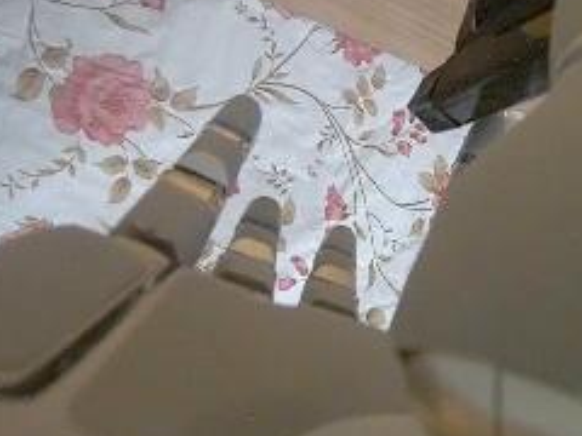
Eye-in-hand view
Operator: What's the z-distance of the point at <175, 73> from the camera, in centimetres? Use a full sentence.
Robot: From where the picture was taken, the point at <175, 73> is about 54.4 cm away.
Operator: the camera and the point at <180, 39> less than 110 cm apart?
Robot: Yes.
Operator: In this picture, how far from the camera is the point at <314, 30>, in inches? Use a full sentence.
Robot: The point at <314, 30> has a depth from the camera of 23.1 in.
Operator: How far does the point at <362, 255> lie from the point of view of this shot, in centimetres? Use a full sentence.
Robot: In camera coordinates, the point at <362, 255> has a depth of 60.2 cm.
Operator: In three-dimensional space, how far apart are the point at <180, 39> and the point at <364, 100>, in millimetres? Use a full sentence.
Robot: The direct distance between the point at <180, 39> and the point at <364, 100> works out to 204 mm.
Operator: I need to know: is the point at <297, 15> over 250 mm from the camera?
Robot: Yes.
